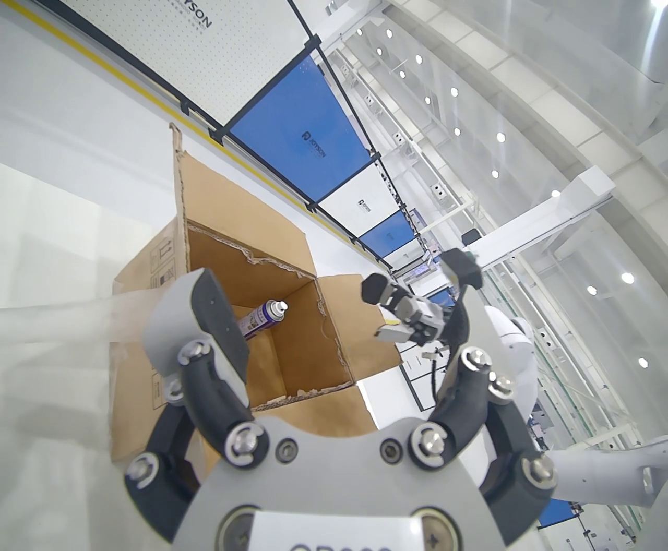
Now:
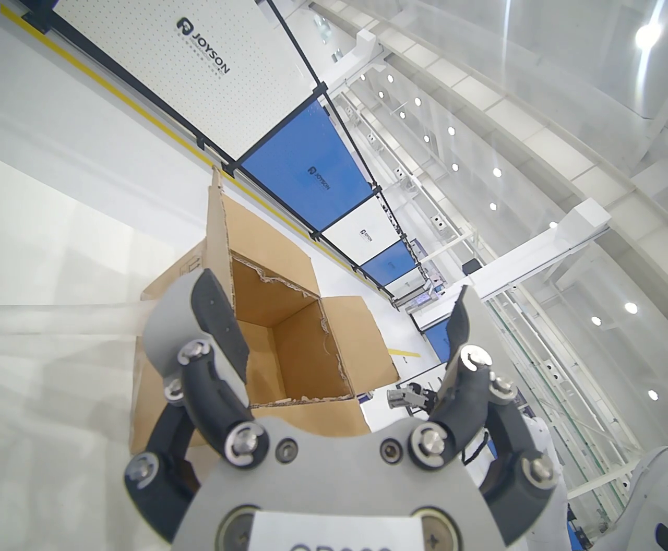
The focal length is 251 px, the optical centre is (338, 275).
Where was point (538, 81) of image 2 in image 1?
[547, 39]
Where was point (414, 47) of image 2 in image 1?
[415, 0]
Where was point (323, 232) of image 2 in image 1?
[320, 203]
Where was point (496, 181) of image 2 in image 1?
[499, 146]
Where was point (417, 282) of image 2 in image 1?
[416, 253]
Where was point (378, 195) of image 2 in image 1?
[376, 162]
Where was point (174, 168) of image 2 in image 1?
[156, 136]
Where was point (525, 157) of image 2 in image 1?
[530, 121]
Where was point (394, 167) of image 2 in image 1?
[393, 132]
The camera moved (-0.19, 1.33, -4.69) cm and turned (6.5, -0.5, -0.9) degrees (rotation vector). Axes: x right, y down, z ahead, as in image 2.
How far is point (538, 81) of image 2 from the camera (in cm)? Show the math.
Same point in image 1: (547, 39)
Lens distortion: too large to triangulate
Depth ≈ 403.4 cm
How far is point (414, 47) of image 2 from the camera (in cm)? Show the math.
Same point in image 1: (415, 0)
Lens distortion: too large to triangulate
Depth ≈ 572.5 cm
